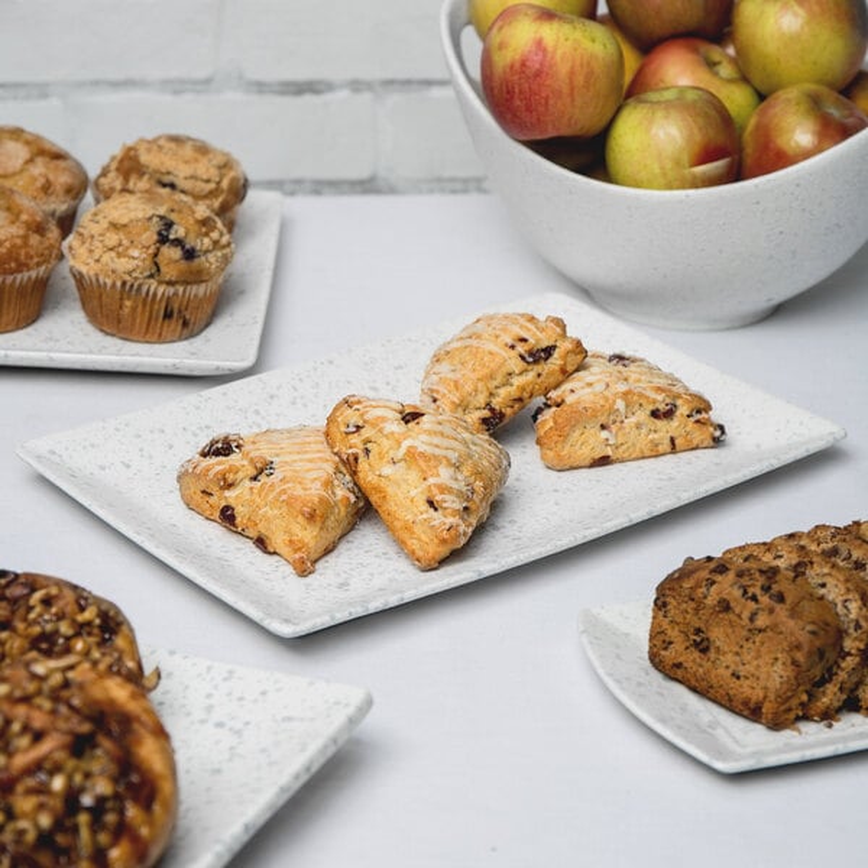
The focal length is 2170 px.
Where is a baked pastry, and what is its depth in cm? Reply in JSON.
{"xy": [621, 414], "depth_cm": 108.6}
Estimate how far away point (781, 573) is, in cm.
89.5
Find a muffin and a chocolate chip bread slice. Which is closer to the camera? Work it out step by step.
Muffin: at (149, 265), depth ≈ 120.3 cm
Chocolate chip bread slice: at (745, 637), depth ≈ 88.3 cm
Comparison: 88.3 < 120.3
Closer to the camera: chocolate chip bread slice
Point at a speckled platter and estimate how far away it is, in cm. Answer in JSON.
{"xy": [366, 554], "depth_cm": 100.0}
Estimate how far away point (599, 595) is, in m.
0.995
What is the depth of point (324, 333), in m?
1.275
